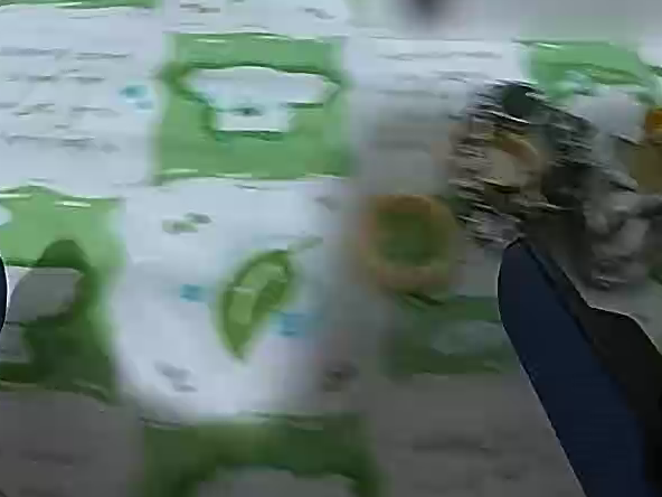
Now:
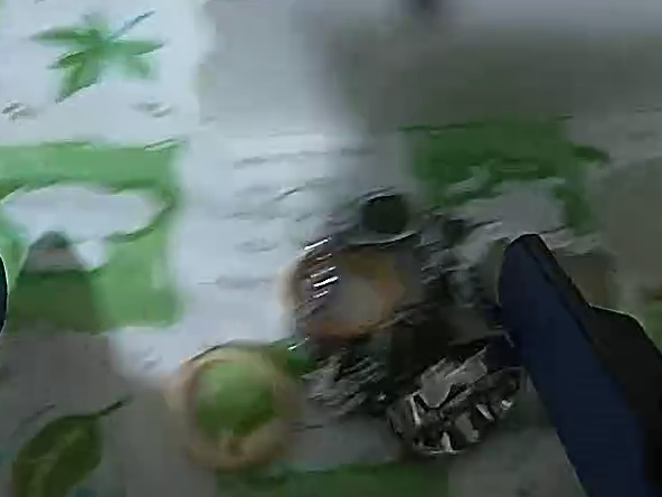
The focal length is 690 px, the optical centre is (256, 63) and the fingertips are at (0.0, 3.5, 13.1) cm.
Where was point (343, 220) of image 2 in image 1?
[484, 102]
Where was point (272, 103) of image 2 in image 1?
[416, 13]
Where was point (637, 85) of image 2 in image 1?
out of view
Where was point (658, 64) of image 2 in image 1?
out of view
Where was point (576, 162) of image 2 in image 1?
[652, 77]
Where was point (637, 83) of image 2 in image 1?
out of view
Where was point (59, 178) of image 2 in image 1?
[240, 61]
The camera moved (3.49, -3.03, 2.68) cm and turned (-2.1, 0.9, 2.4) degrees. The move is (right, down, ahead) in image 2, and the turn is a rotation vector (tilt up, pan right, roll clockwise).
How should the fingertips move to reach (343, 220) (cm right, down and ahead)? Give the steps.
Match in image 1: (484, 102)
Lens distortion: small
With the camera's turn undone = (484, 102) rotated by (2.1, -0.9, -2.4) degrees = (473, 67)
Parallax in y = 67 - 220 = -153 px
Pixels from centre = 67 - 63 = 4 px
Depth = (focal length · move down - pixels from centre · move ahead) / parallax = (690 · (-3.03) - 4 · 2.68) / (-153) = (-2090.7 - 10.72) / (-153) = -2101.42 / (-153) = 13.7 cm
Right of the camera = (x - centre x) · depth / focal length = (343 - 256) · 13.7 / 690 = 1.7 cm
Down from the camera = (y - centre y) · depth / focal length = (220 - 63) · 13.7 / 690 = 3.1 cm
From the fingertips = (right, down, depth) - fingertips = (1.7, 3.1, 13.7) - (0.0, 3.5, 13.1) = (1.7, -0.4, 0.6) cm
Between the fingers? maybe
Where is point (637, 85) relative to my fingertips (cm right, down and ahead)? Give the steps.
Match in image 1: out of view, so can't triangulate
Estimated depth ≈ 14.7 cm
Right of the camera ≈ 9.1 cm
Down from the camera ≈ 0.5 cm
From the fingertips = (right, down, depth) - fingertips = (9.1, 0.5, 14.7) - (0.0, 3.5, 13.1) = (9.1, -3.0, 1.6) cm
Between the fingers? no
